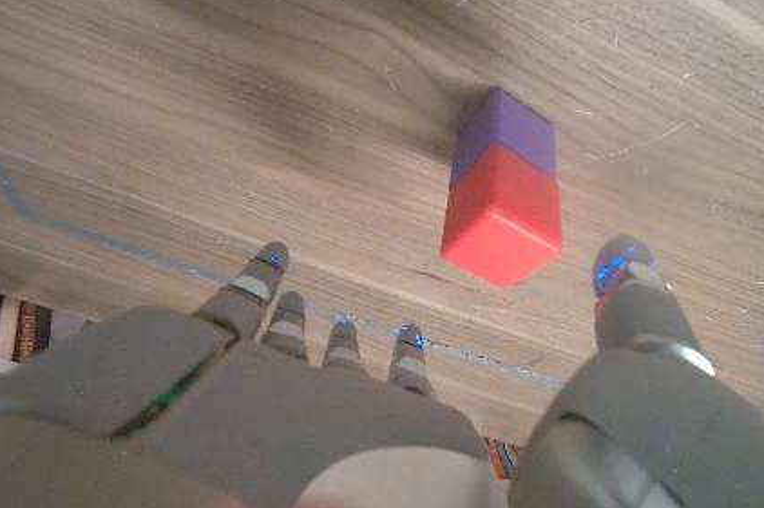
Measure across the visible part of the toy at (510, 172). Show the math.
Actual span ≈ 8.9 cm
Edge pixels: (496, 286), (519, 101)
Span in the image = √((519 − 496)² + (286 − 101)²) = 186 px
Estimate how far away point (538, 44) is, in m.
0.192
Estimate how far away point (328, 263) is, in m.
0.364
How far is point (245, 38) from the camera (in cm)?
21.5
